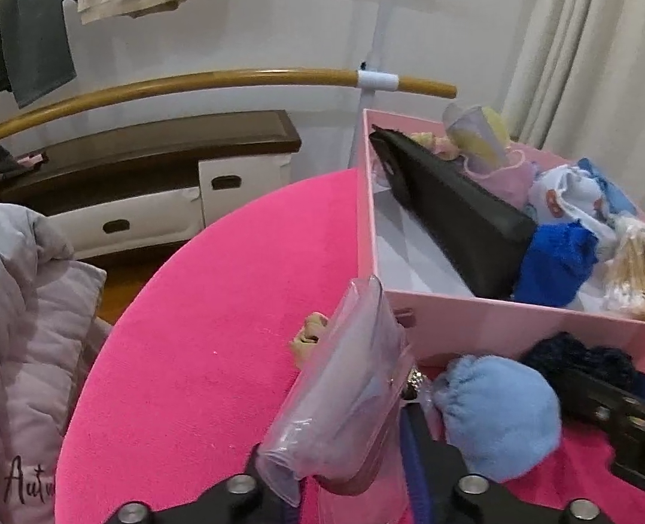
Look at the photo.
Question: Is the camera closer to the spot at (446,291) than to the spot at (105,124)? Return a boolean.
Answer: True

Question: Is the spot at (626,477) further back in the scene than the spot at (151,477)? Return a boolean.
Answer: False

Question: Tell me if the spot at (442,96) is beyond 61cm from the camera. Return a boolean.
Answer: True

